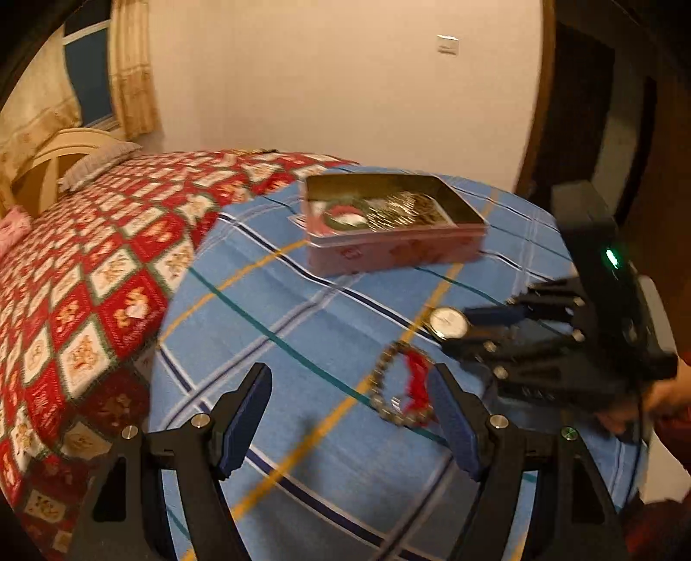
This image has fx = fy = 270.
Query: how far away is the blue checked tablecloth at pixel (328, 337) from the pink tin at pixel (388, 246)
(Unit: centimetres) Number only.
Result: 10.5
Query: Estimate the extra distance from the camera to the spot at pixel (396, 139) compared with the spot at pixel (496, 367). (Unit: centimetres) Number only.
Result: 106.0
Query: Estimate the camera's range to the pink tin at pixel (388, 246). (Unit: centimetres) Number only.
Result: 24.7
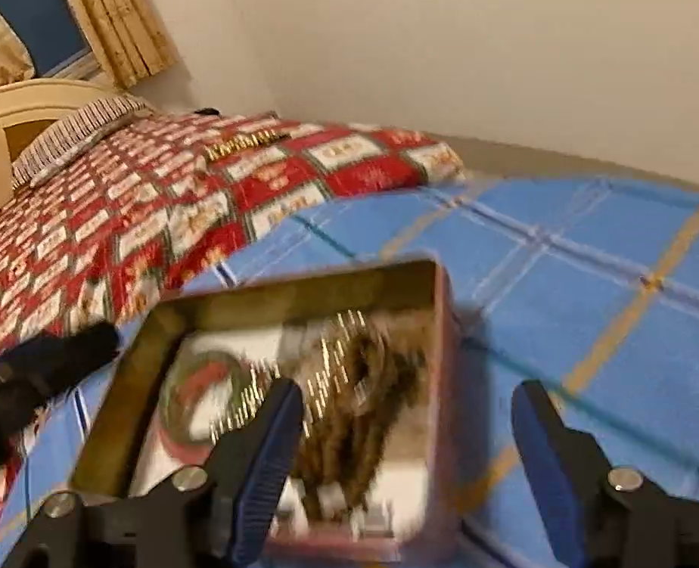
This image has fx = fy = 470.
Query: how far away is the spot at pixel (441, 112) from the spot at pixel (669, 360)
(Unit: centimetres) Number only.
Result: 150.2
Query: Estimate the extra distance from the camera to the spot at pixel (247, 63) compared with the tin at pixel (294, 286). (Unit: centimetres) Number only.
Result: 193.6
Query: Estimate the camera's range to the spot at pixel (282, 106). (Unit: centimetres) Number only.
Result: 234.5
